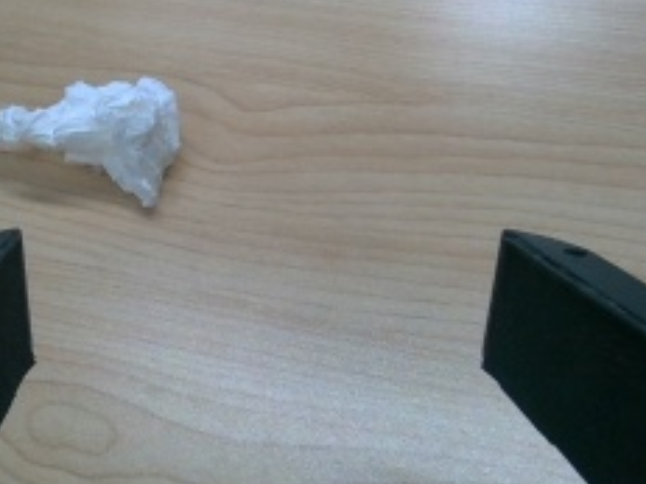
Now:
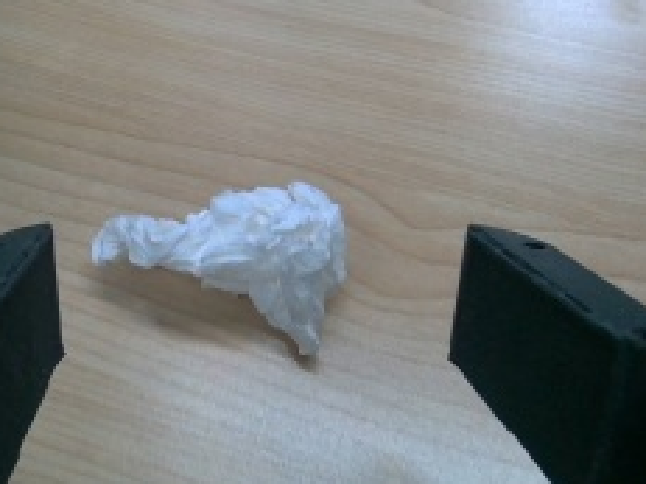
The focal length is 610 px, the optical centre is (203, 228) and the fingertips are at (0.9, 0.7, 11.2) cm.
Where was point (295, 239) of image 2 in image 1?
[127, 111]
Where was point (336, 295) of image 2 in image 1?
[176, 162]
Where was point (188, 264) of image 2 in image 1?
[45, 137]
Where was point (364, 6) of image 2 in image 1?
out of view
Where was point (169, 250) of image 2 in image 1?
[29, 126]
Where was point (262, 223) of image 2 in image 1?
[103, 102]
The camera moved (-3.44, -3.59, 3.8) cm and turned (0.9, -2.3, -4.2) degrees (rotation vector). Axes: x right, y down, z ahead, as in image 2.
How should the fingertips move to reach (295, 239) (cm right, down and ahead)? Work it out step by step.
Same point in image 1: (127, 111)
Lens distortion: small
Without the rotation = (127, 111) rotated by (-0.9, 2.3, 4.2) degrees = (160, 117)
Disparity in x = 160 - 295 = -135 px
Pixels from centre = 160 - 203 = -43 px
Depth = (focal length * move right - pixels from centre * move ahead) / disparity = (610 * (-3.44) - (-43) * 3.8) / (-135) = (-2098.4 - (-163.4)) / (-135) = -1935 / (-135) = 14.3 cm
Right of the camera = (x - centre x) * depth / focal length = (295 - 203) * 14.3 / 610 = 2.2 cm
Down from the camera = (y - centre y) * depth / focal length = (239 - 228) * 14.3 / 610 = 0.3 cm
Offset = (right, down, depth) - fingertips = (2.2, 0.3, 14.3) - (0.9, 0.7, 11.2) = (1.3, -0.4, 3.1) cm
If I closed now, would that point be between the fingertips? no
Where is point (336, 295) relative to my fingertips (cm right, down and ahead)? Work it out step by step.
Same point in image 1: (176, 162)
Lens distortion: small
Without the rotation = (176, 162) rotated by (-0.9, 2.3, 4.2) degrees = (205, 171)
Disparity in x = 205 - 336 = -131 px
Pixels from centre = 205 - 203 = 2 px
Depth = (focal length * move right - pixels from centre * move ahead) / disparity = (610 * (-3.44) - 2 * 3.8) / (-131) = (-2098.4 - 7.6) / (-131) = -2106 / (-131) = 16.1 cm
Right of the camera = (x - centre x) * depth / focal length = (336 - 203) * 16.1 / 610 = 3.5 cm
Down from the camera = (y - centre y) * depth / focal length = (295 - 228) * 16.1 / 610 = 1.8 cm
Offset = (right, down, depth) - fingertips = (3.5, 1.8, 16.1) - (0.9, 0.7, 11.2) = (2.6, 1.1, 4.9) cm
If I closed now, would that point be between the fingertips? no
